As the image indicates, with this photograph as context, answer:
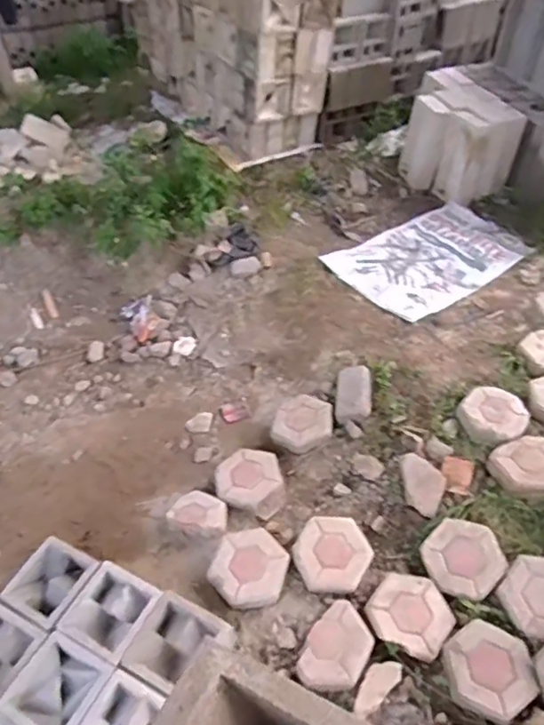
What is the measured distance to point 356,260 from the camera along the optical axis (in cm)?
256.3

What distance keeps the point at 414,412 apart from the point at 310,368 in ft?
1.40

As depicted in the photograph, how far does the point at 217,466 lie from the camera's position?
181.4 centimetres

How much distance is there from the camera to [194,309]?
2413mm

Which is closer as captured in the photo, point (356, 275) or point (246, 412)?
point (246, 412)

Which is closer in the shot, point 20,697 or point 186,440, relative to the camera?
point 20,697

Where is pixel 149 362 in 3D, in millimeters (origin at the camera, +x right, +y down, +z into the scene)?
(-486, 2, 2248)

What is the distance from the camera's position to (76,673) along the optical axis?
1.36 meters

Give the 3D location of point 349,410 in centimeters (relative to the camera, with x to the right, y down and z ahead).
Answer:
(26.0, 16.2, 189.1)

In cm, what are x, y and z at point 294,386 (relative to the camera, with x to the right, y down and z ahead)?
(8.3, 9.0, 207.3)

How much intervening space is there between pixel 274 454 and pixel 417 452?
0.45 meters

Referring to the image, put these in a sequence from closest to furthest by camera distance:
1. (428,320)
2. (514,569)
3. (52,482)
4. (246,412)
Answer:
(514,569) < (52,482) < (246,412) < (428,320)

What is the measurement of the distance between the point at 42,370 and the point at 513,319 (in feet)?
6.10

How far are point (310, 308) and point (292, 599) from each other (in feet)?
3.85

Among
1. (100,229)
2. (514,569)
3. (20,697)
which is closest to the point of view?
(20,697)

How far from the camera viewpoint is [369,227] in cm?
275.1

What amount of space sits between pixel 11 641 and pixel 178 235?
5.859ft

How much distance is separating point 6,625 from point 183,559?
0.48m

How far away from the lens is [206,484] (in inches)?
72.37

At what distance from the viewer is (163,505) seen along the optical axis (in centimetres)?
177.0

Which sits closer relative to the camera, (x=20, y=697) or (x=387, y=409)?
(x=20, y=697)

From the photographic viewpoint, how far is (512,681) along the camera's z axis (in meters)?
1.32

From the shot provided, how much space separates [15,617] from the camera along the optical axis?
1452 millimetres
